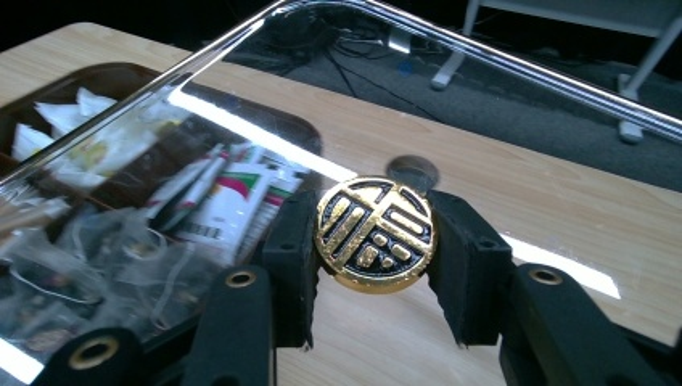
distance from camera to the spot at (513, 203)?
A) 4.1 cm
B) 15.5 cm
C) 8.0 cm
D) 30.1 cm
D
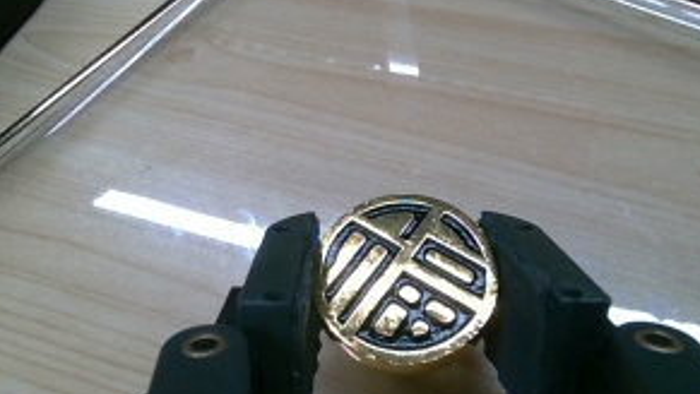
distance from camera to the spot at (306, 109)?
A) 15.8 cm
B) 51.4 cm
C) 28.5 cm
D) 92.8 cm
A
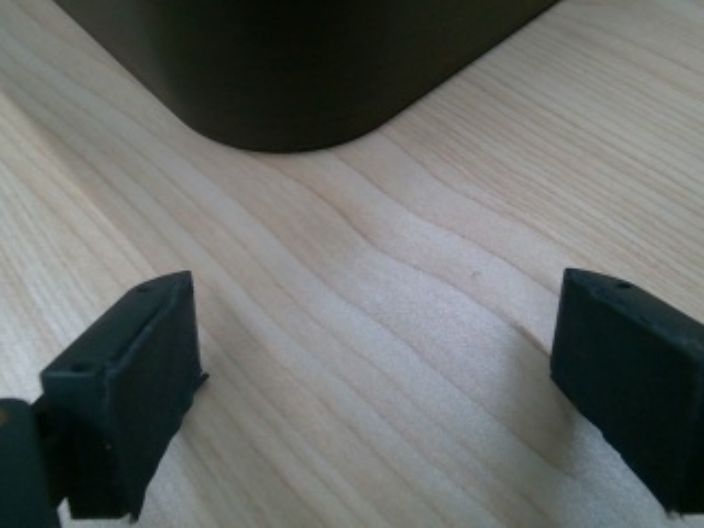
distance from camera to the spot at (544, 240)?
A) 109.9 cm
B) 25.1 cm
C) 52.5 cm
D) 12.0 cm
D
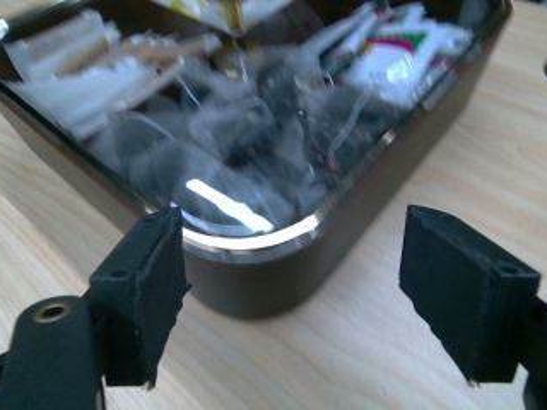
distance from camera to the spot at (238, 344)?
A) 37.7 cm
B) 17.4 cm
B
